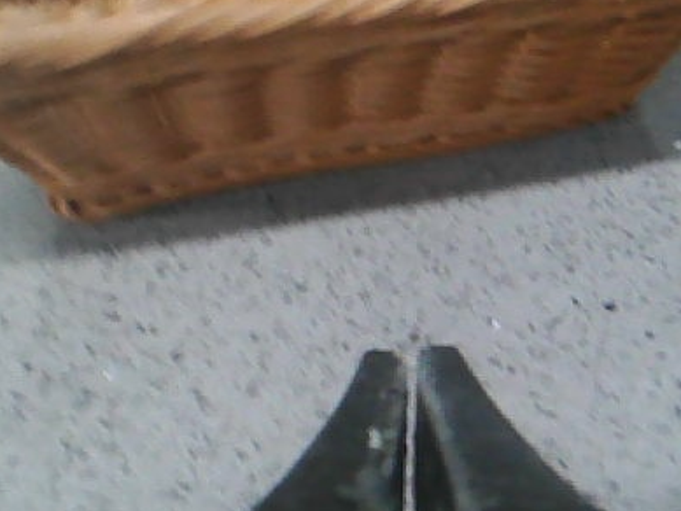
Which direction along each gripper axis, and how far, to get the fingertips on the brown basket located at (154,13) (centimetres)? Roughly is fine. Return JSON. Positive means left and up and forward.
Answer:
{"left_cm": 5, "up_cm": 5, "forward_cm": 9}
